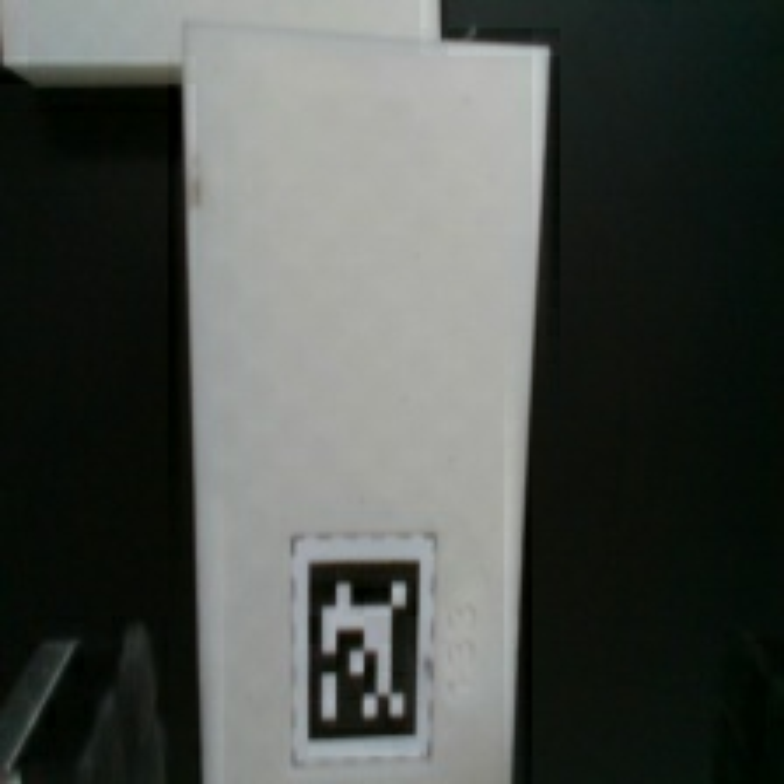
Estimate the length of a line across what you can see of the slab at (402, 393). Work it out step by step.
True span ≈ 5.5 cm
Endpoints: (194, 393), (530, 393)
Span in pixels = 530 - 194 = 336 px
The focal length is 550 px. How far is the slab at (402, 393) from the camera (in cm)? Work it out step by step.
Depth = focal length × true span / span in pixels = 550 × 5.5 / 336 = 9.0 cm
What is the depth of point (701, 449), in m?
0.314
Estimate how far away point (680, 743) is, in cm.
32.6
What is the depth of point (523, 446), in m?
0.095
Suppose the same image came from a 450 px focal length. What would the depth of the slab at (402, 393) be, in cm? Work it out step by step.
Depth = focal length × true span / span in pixels = 450 × 5.5 / 336 = 7.4 cm
